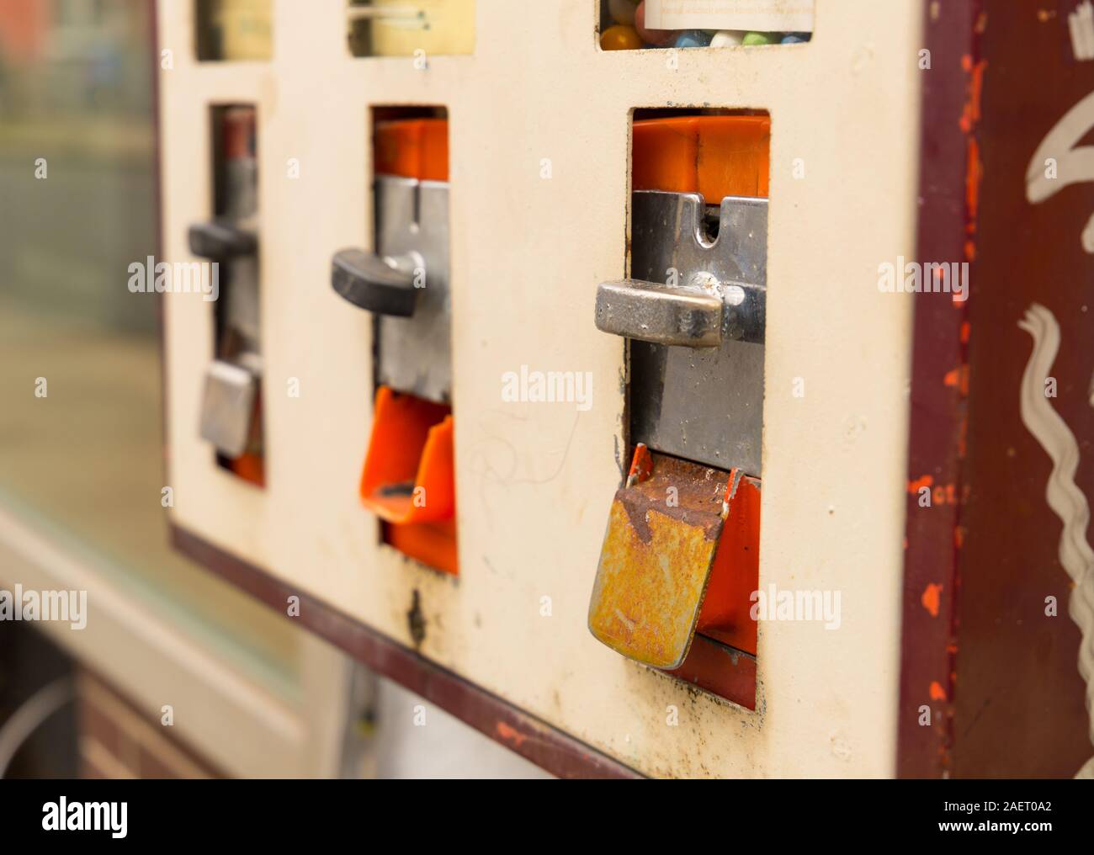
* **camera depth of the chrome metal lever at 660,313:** 0.607 m
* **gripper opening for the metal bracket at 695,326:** 0.047 m
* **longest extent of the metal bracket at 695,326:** 0.078 m
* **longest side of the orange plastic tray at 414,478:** 0.060 m
